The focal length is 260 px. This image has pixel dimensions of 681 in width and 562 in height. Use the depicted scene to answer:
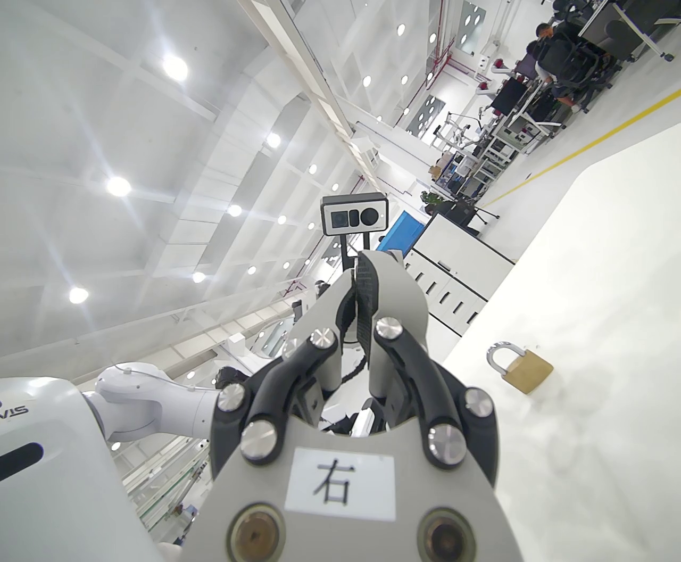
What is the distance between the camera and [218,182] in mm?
3880

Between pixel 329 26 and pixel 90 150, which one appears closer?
pixel 90 150

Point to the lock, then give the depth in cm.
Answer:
(528,373), 27.4 cm

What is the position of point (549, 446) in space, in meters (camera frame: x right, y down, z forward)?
(0.182, 0.161, 0.212)

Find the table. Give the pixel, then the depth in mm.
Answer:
(612, 240), 292 mm

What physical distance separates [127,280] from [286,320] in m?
3.705

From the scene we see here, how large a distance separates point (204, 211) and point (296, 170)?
207.2cm

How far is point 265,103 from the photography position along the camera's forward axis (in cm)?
375.7

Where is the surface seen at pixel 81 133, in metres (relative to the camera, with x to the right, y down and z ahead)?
(-2.919, -1.474, 2.479)

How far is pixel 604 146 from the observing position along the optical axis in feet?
6.818

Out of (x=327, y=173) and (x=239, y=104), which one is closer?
(x=239, y=104)

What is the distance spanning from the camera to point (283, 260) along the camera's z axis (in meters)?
6.538

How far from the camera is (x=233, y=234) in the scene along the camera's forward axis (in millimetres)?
4728

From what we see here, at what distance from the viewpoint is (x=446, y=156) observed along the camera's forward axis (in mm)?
6064

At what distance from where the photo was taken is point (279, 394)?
0.067 m

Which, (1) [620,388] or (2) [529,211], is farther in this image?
(2) [529,211]

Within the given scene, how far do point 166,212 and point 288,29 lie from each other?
9.791ft

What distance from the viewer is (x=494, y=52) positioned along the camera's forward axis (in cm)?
559.2

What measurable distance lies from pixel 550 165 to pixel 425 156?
276.9 cm
